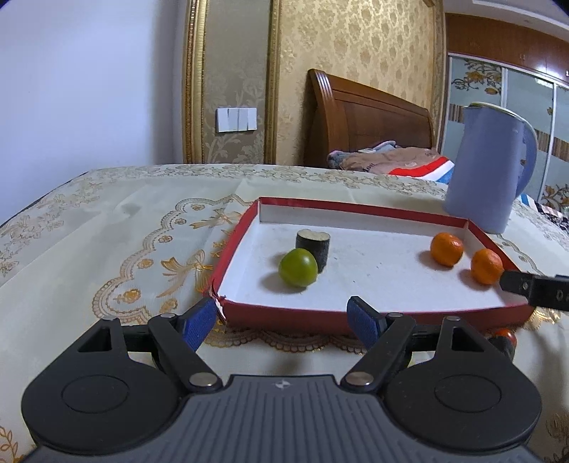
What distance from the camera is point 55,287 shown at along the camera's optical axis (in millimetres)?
200

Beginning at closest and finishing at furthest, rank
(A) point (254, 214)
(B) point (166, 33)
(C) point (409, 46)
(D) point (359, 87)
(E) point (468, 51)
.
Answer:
(A) point (254, 214)
(B) point (166, 33)
(D) point (359, 87)
(C) point (409, 46)
(E) point (468, 51)

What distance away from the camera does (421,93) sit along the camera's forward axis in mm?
2027

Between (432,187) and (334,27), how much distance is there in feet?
3.644

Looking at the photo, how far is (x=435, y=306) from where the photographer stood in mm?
217

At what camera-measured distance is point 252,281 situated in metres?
0.243

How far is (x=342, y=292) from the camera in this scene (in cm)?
23.6

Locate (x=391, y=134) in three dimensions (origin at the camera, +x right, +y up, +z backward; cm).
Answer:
(74.0, 69.1, -160.7)

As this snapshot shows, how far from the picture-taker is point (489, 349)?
6.0 centimetres

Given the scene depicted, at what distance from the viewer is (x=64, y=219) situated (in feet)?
1.089

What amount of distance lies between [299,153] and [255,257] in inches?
41.98

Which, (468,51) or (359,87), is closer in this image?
(359,87)

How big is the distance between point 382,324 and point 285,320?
0.284 ft

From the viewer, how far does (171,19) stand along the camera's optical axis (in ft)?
2.100

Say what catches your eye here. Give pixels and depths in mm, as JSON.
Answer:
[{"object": "red tray", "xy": [235, 242], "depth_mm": 253}, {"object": "green fruit", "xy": [298, 272], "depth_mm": 225}]

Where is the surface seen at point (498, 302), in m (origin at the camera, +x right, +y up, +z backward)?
(0.239, -0.072, -0.215)

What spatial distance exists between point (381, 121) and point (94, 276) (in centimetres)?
170.8

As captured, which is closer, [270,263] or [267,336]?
[267,336]
